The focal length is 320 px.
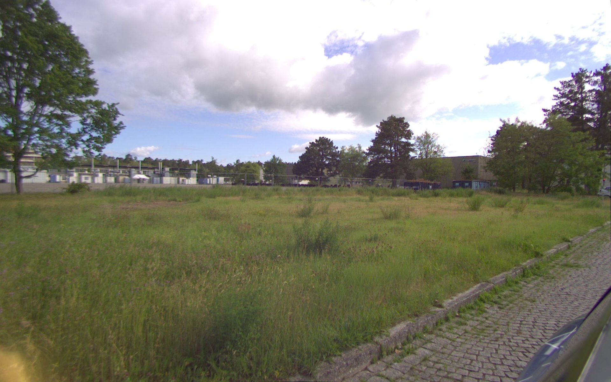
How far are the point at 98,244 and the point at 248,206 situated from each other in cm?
1078

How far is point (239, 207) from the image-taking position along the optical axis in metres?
15.3

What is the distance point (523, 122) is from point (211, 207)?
4215 cm

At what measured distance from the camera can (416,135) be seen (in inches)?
3096

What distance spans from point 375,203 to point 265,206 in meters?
7.89

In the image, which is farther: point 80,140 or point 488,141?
point 488,141

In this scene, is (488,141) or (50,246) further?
(488,141)

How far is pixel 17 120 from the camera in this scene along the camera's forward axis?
18.2m

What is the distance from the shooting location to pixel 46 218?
8.81 metres

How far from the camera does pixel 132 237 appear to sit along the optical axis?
20.2 feet

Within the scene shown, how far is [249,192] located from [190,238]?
2038 centimetres

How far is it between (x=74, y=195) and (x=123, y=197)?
4.01m

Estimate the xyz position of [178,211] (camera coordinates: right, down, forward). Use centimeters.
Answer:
(-490, 93, 1257)

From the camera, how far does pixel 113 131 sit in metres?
21.3

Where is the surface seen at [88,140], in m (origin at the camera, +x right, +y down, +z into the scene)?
(-14.32, -3.06, 21.26)

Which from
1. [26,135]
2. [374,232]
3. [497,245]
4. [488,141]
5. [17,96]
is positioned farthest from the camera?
[488,141]

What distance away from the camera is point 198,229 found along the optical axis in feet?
27.2

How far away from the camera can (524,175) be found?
3983 centimetres

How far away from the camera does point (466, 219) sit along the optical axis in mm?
12351

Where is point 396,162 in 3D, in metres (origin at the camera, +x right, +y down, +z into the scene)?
(23.04, -5.79, 76.37)

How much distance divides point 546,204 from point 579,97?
44.8 m

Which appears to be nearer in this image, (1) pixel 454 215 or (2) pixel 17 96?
(1) pixel 454 215

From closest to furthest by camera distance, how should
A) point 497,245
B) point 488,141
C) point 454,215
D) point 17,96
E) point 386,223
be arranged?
1. point 497,245
2. point 386,223
3. point 454,215
4. point 17,96
5. point 488,141
